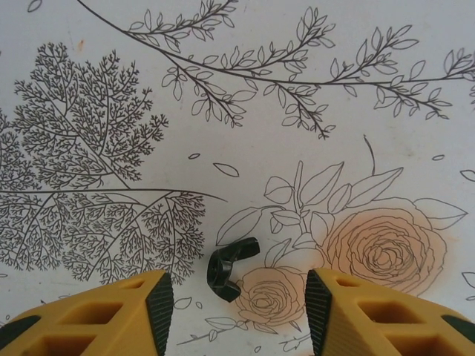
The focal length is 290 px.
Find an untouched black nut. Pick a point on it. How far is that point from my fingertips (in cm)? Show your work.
Where the fingertips would meet: at (240, 283), depth ≈ 9.4 cm
Untouched black nut: at (228, 268), depth ≈ 9.8 cm
Forward = object depth − fingertip depth = 9.8 − 9.4 = 0.4 cm
Right of the fingertips ≈ -0.4 cm
Down from the fingertips ≈ -0.3 cm
Distance = √(forward² + right² + down²) = √(0.4² + (-0.4)² + (-0.3)²) = 0.6 cm
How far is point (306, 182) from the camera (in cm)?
9.2
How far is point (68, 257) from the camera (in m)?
0.113
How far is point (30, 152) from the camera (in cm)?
10.1
